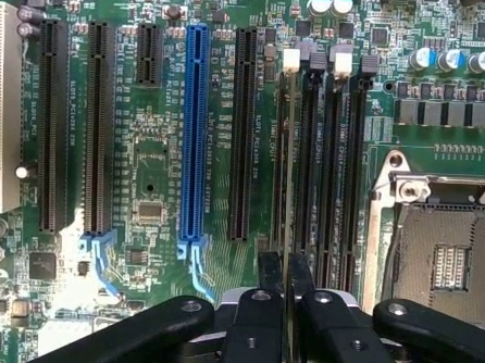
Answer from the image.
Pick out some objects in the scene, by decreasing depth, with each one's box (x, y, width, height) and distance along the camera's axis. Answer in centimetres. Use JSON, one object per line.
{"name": "white plastic connector", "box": [37, 320, 55, 36], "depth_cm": 18.8}
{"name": "white plastic connector", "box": [334, 52, 18, 27], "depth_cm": 16.7}
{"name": "white plastic connector", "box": [283, 48, 17, 25], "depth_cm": 16.6}

